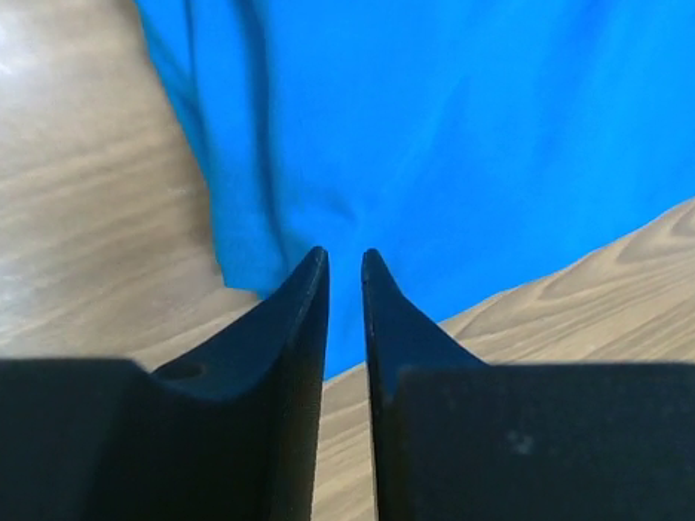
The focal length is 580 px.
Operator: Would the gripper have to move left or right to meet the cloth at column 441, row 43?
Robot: right
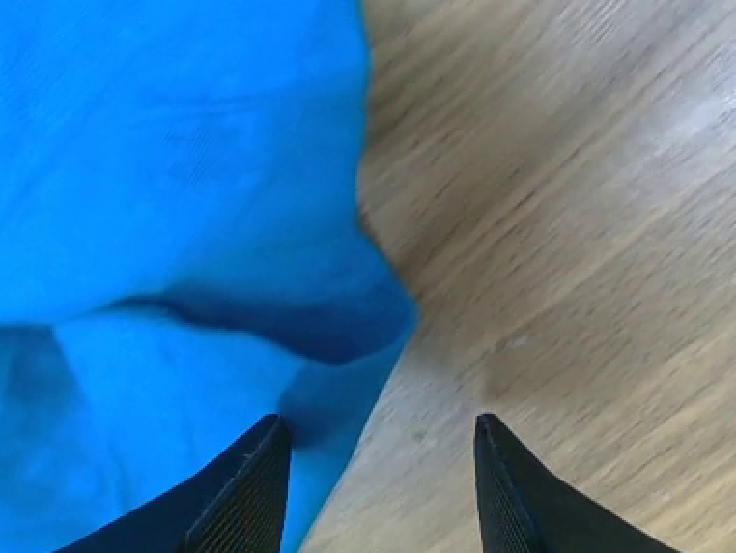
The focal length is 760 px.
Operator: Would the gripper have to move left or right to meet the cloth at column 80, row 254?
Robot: left
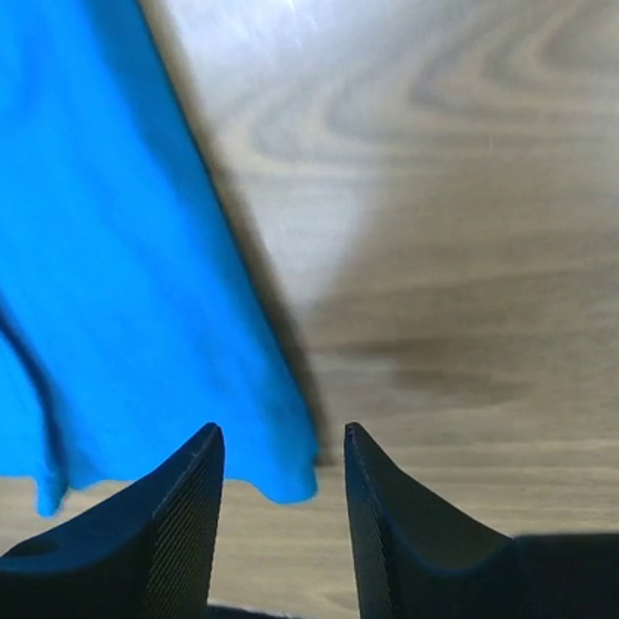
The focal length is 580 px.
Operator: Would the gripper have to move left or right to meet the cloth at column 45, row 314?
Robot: left
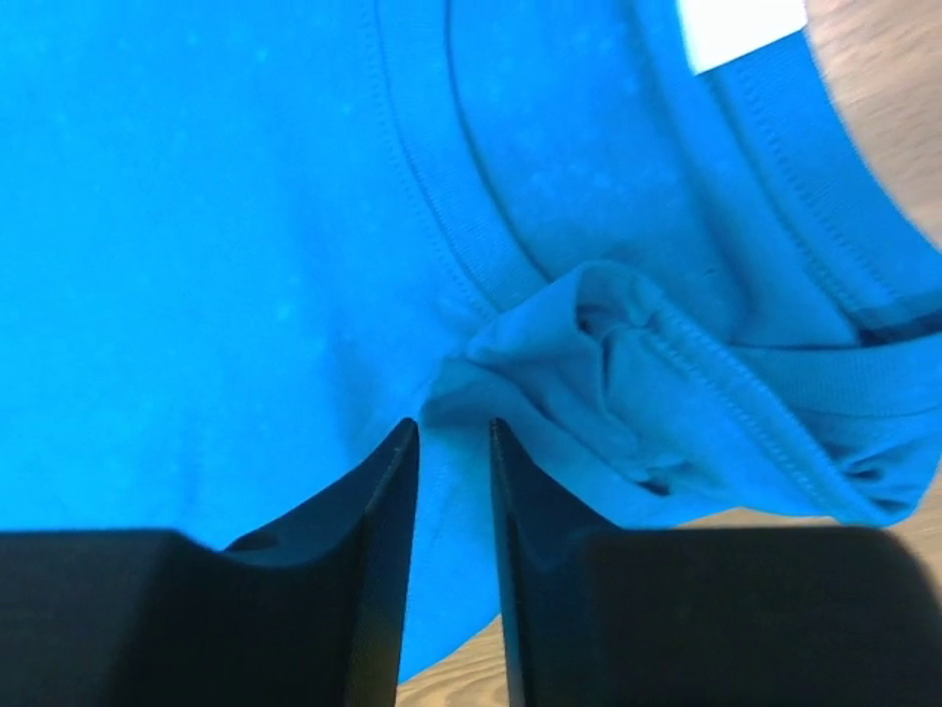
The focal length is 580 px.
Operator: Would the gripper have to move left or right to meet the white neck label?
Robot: right
